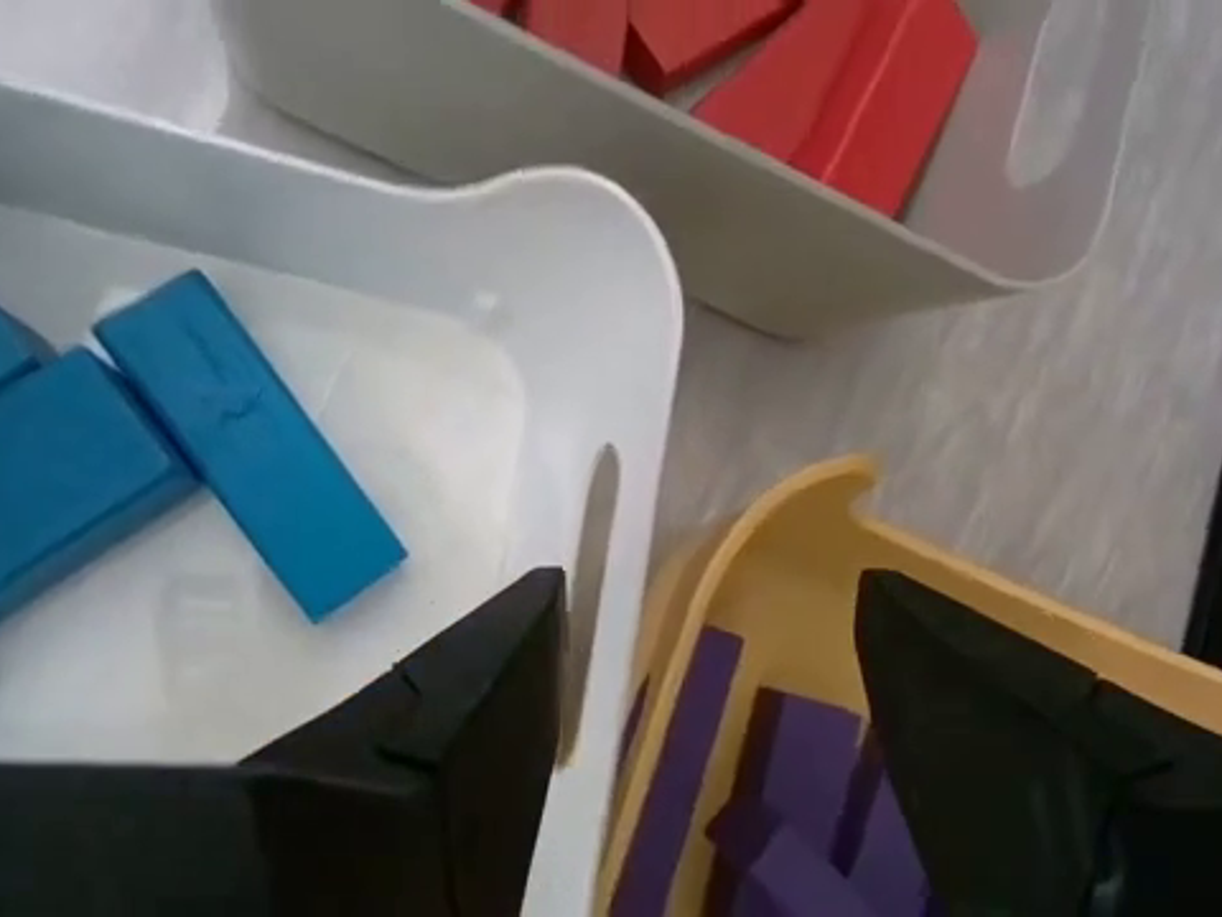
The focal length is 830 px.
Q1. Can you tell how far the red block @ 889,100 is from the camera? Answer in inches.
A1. 8.4 inches.

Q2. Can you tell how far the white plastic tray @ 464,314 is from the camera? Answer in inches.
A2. 7.9 inches.

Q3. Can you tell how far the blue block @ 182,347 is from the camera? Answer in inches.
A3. 6.8 inches.

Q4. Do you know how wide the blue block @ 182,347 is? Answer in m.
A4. 0.024 meters.

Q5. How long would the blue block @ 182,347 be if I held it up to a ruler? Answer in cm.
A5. 7.6 centimeters.

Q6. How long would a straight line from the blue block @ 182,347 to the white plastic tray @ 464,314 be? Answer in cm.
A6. 6.3 centimeters.

